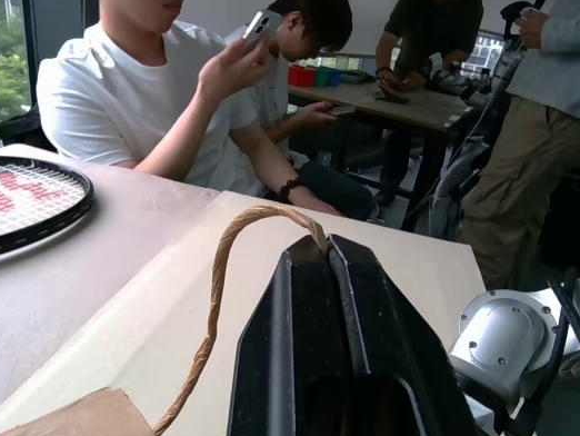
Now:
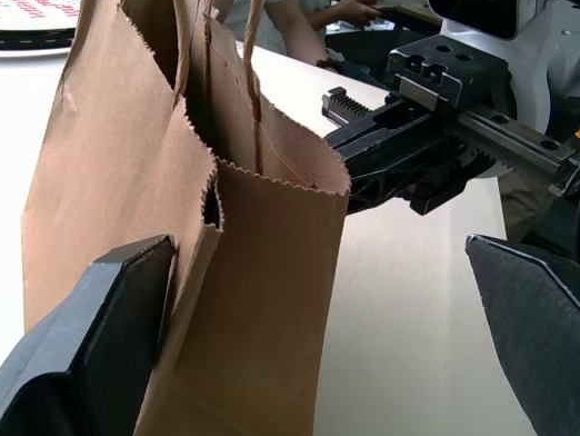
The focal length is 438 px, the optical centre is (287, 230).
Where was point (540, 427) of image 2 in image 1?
on the gripper
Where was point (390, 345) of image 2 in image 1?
out of view
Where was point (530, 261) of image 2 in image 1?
on the gripper
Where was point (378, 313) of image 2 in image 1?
out of view
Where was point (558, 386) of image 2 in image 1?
on the gripper
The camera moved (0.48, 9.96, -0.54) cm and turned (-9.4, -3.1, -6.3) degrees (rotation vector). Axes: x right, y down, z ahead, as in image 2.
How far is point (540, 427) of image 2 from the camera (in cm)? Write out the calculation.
In image 1: it moves with the camera, so can't triangulate
Estimated depth ≈ 7.6 cm
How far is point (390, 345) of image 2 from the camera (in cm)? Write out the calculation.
In image 1: out of view, so can't triangulate
Estimated depth ≈ 23.0 cm
